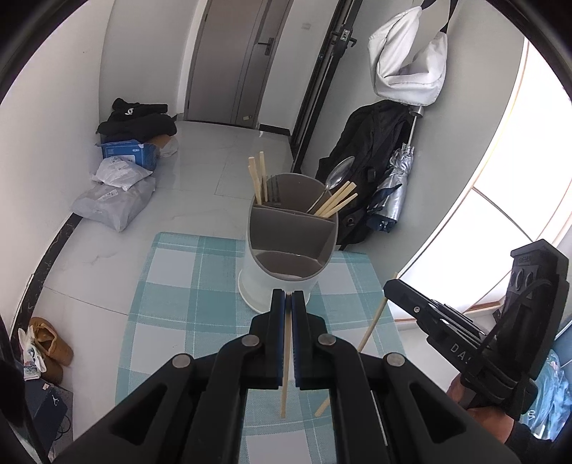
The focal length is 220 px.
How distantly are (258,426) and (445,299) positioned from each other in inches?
30.20

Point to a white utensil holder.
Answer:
(271, 286)

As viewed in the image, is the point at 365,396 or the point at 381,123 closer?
the point at 365,396

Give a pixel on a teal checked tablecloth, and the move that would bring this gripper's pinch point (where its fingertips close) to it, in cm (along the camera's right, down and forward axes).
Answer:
(178, 286), offset (-16.7, 3.1, 18.2)

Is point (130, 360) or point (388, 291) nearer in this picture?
point (388, 291)

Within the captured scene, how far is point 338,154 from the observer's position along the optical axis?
2.105ft

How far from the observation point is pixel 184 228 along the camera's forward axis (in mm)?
964

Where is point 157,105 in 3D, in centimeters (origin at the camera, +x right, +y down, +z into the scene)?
(-85.4, -93.1, 107.4)

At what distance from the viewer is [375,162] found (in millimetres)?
475

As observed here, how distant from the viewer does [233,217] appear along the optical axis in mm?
1112

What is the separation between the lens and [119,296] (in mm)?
637

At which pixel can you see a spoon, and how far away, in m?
(340, 173), 0.261 m

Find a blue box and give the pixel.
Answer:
[128,152]

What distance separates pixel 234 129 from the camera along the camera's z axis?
2.112 metres

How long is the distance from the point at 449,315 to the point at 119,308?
0.896 m

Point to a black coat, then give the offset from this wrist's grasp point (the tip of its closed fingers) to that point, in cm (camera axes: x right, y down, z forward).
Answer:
(372, 154), offset (20.0, -24.2, 32.0)

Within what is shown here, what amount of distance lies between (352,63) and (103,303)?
4.987 feet

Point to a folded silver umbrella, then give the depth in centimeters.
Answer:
(397,189), 45.9 centimeters

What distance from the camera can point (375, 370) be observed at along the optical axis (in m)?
0.067

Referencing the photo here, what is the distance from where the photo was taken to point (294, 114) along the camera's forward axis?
7.068 ft

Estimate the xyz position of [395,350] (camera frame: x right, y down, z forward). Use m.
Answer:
(0.195, 0.188, 0.321)

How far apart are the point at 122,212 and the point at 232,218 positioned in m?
0.562

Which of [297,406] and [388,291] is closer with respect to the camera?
[388,291]
